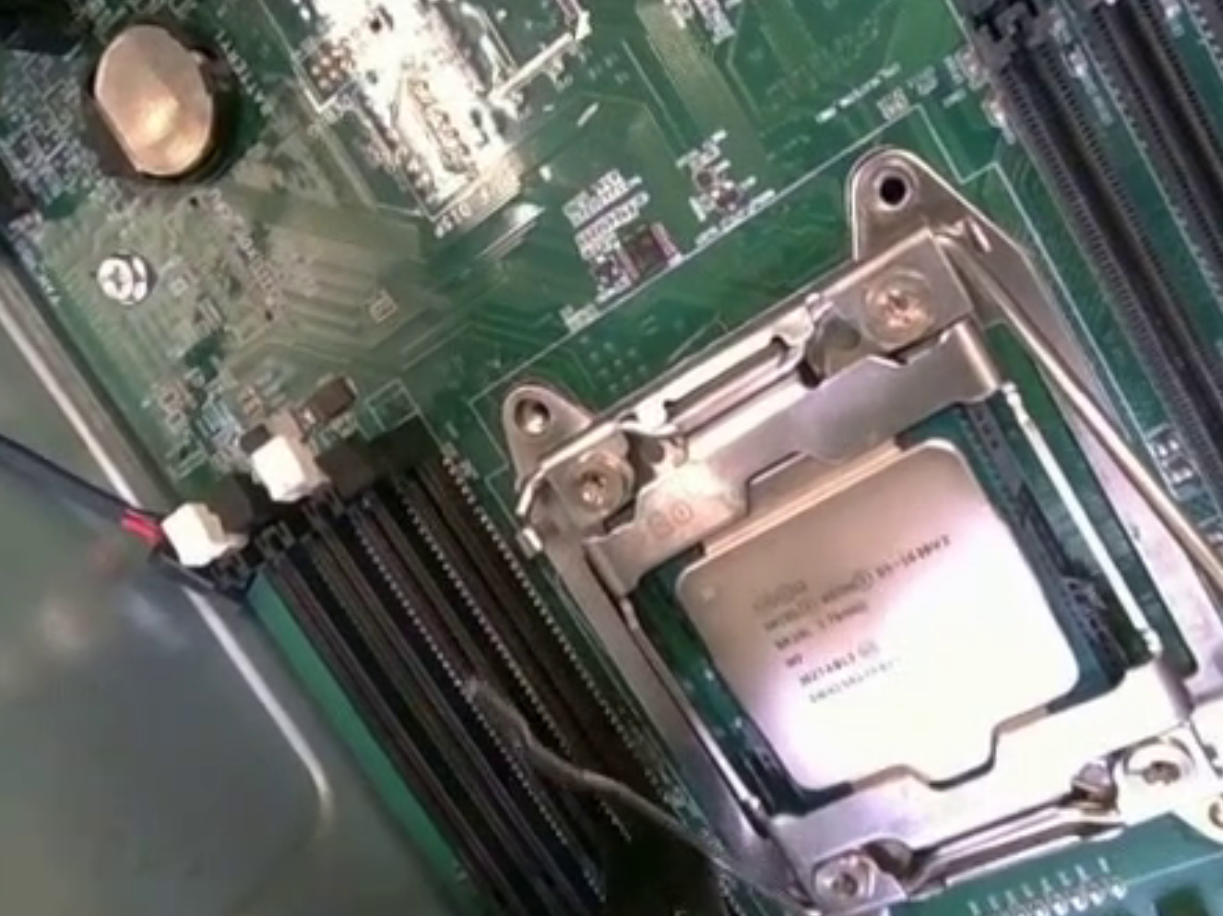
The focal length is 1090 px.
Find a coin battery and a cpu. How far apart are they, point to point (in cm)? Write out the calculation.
Coin battery: at (159, 109), depth ~ 15.5 cm
Cpu: at (892, 612), depth ~ 14.5 cm
Gap in the image plane ~ 12.5 cm
Depth gap = 15.5 - 14.5 = 1.0 cm
Straight-line distance = sqrt(gap in the image plane**2 + depth gap**2) = sqrt(12.5**2 + 1.0**2) = 12.5 cm
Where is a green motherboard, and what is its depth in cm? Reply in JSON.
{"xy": [521, 239], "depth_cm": 15.1}
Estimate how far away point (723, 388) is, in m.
0.142
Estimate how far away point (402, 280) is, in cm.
15.8
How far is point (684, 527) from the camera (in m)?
0.150
